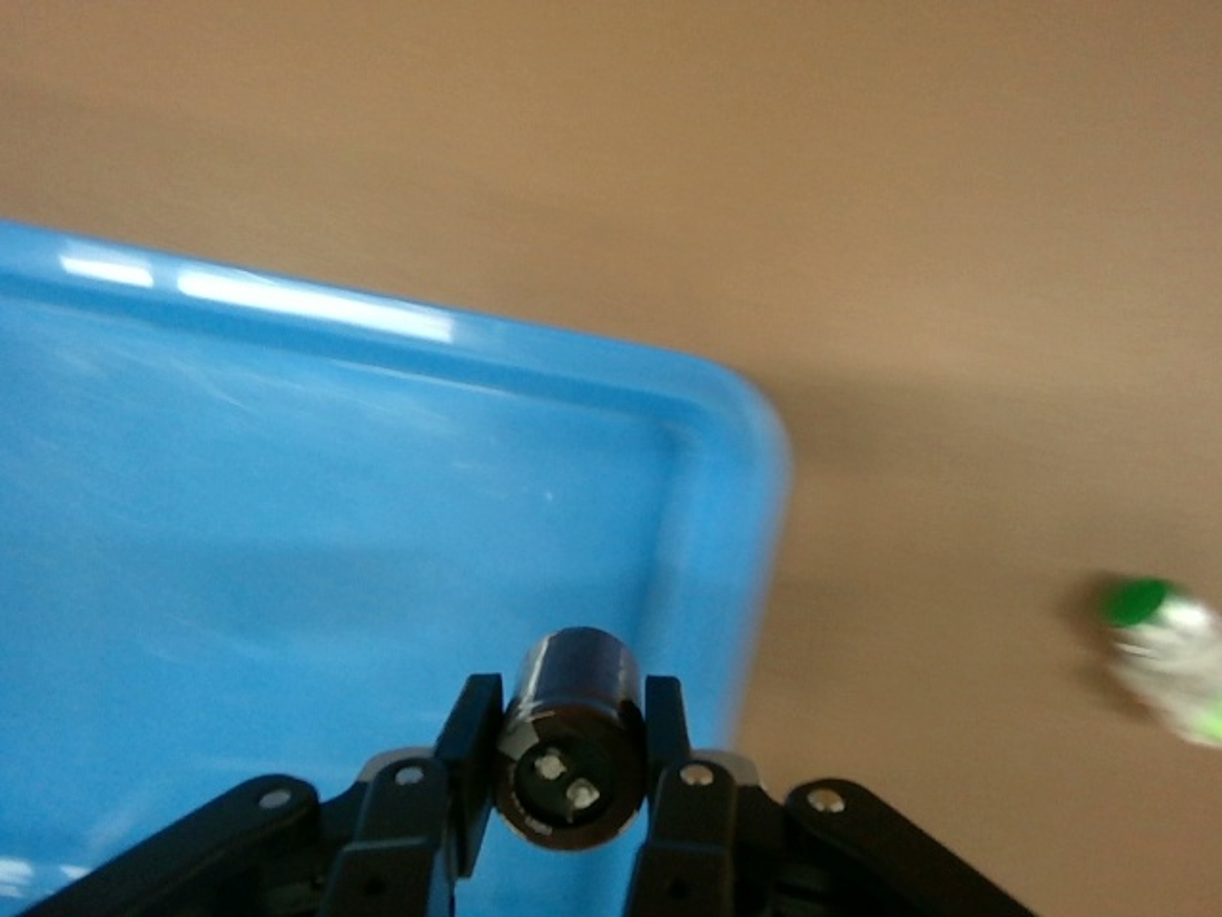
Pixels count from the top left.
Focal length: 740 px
The capacitor or the blue tray, farther from camera?
A) the blue tray
B) the capacitor

A

Work out how long the capacitor is.
A) 1.0cm
B) 4.5cm
C) 9.4cm
D) 2.1cm

B

Can you estimate how wide the capacitor actually is?
A) 2.7cm
B) 0.7cm
C) 1.4cm

A

